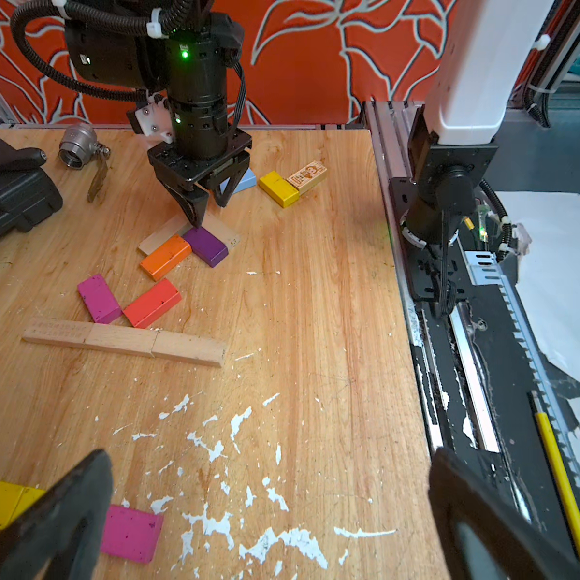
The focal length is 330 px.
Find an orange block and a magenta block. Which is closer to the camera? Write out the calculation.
Orange block: at (175, 250), depth ≈ 41.9 cm
Magenta block: at (133, 528), depth ≈ 26.3 cm
Compare the depths: 26.3 < 41.9
Closer to the camera: magenta block
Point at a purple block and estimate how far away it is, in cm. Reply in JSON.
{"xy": [94, 291], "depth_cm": 39.0}
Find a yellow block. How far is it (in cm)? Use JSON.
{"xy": [278, 188], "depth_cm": 47.5}
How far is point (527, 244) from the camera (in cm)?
41.7
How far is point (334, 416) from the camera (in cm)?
31.7
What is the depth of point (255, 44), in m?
0.561
